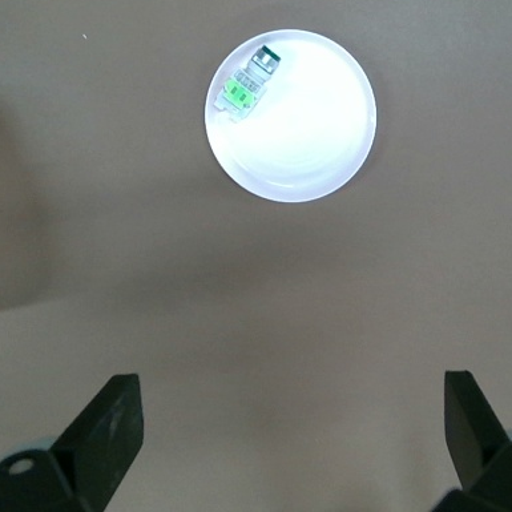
From the tips of the fingers, how far forward along the approach axis is the plate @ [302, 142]? In centimetres, please. Approx. 42.3 cm.
According to the camera on the gripper, do we move up or down to point at the plate? Up.
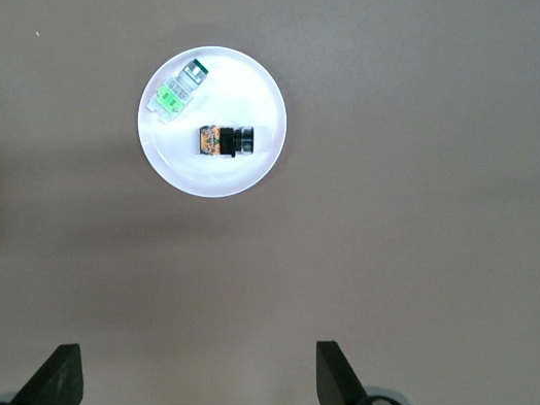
From the tips of the fingers, how far forward along the approach axis is the green-and-white component? In centimetres, please. Approx. 33.1 cm.
According to the camera on the gripper, do we move up or down to point at the green-and-white component? Up.
